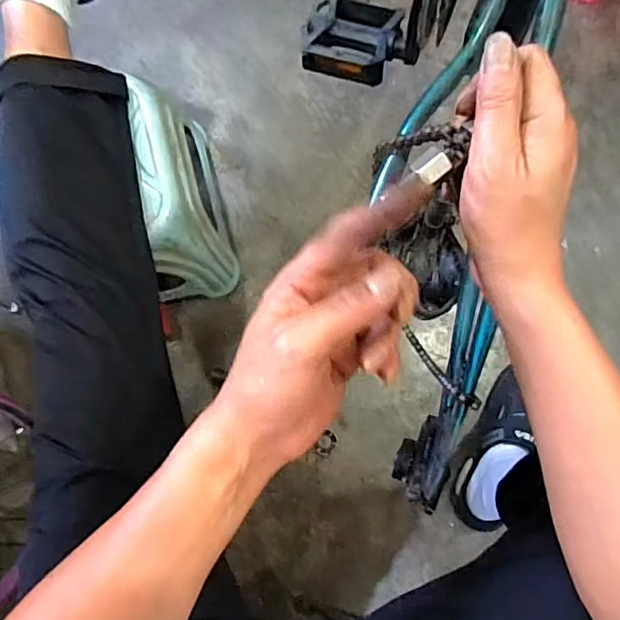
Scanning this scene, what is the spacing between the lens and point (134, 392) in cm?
56.8

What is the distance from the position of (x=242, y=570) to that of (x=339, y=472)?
219mm

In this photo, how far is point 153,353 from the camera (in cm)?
61.3

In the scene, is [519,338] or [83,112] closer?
[519,338]

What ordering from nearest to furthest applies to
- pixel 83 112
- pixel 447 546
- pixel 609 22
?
pixel 83 112
pixel 447 546
pixel 609 22

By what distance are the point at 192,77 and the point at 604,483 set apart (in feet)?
2.870

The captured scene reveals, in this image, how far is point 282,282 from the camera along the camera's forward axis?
1.022ft

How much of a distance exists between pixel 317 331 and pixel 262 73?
774mm

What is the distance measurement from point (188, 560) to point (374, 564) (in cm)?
60.2

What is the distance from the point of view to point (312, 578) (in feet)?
2.675

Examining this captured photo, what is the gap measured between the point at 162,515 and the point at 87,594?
5.9 centimetres

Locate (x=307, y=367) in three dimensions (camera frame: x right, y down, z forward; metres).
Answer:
(-0.001, 0.032, 0.280)

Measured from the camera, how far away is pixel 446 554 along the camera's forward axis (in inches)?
32.08

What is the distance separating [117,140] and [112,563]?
506 millimetres

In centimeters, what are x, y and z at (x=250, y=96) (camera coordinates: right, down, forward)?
(-9.2, -32.6, 94.7)

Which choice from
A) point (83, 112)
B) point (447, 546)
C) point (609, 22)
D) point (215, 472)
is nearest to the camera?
point (215, 472)

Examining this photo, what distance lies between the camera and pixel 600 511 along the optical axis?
293mm

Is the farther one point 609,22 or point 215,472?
point 609,22

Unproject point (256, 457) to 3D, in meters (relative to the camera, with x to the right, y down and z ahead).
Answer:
(-0.030, 0.087, 0.307)

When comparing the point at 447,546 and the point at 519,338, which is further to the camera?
the point at 447,546

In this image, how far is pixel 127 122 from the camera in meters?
0.687

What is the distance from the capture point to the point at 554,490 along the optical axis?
12.82 inches

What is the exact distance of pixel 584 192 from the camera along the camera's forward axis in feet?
3.021
